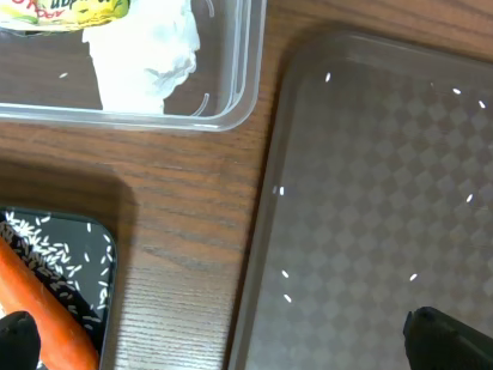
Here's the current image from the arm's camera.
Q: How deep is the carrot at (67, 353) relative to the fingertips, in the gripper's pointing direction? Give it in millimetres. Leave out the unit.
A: 104
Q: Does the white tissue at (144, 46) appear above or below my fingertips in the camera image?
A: above
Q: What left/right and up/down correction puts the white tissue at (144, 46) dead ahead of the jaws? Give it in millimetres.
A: 50 to the left, 47 up
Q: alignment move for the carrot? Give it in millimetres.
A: 98 to the left, 128 down
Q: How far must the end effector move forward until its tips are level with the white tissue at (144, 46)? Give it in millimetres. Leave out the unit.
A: 191
